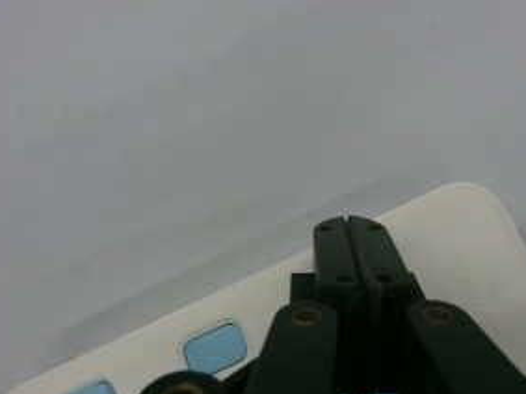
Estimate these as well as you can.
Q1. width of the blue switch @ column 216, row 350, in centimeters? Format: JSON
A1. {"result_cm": 1.1}

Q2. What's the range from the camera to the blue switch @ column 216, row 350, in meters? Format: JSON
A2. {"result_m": 0.116}

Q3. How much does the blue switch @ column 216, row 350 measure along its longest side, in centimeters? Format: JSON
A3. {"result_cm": 1.8}

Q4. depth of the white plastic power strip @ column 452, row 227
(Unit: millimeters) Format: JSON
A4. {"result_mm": 114}

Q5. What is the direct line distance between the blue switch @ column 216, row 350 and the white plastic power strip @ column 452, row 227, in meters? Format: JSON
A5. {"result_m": 0.076}

